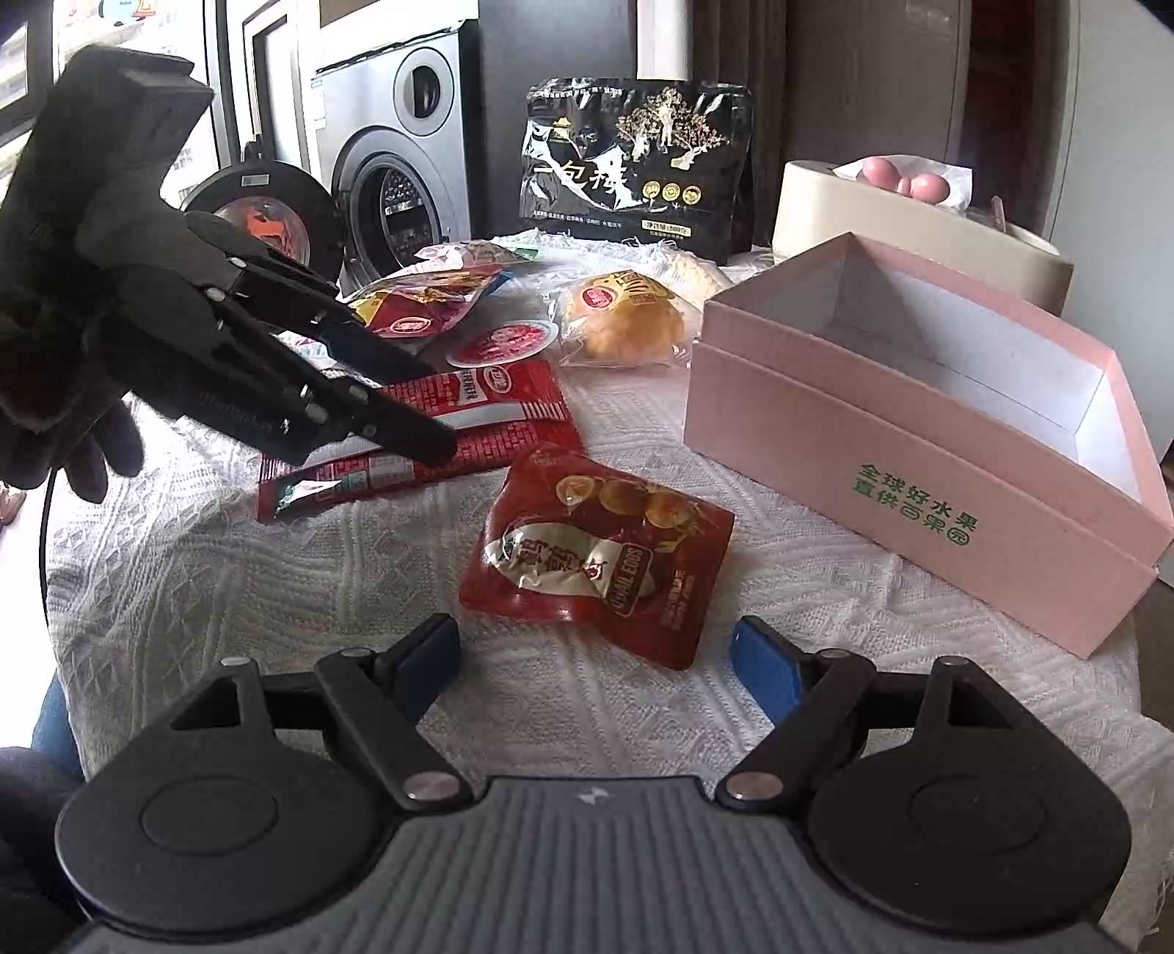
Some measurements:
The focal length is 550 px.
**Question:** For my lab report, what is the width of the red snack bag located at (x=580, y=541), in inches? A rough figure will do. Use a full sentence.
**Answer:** The breadth of the red snack bag located at (x=580, y=541) is about 3in.

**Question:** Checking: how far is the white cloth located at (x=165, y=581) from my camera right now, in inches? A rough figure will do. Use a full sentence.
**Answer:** The white cloth located at (x=165, y=581) appears at a camera distance of 6in.

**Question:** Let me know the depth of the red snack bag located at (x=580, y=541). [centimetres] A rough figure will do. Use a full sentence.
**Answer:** The distance between the lens and the red snack bag located at (x=580, y=541) is 16cm.

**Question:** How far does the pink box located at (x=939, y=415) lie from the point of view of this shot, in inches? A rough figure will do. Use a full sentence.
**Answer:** From the viewpoint of this photo, the pink box located at (x=939, y=415) is 6in away.

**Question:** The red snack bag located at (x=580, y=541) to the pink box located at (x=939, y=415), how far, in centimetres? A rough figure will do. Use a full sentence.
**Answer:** Measured point to point, the red snack bag located at (x=580, y=541) and the pink box located at (x=939, y=415) are 12cm apart.

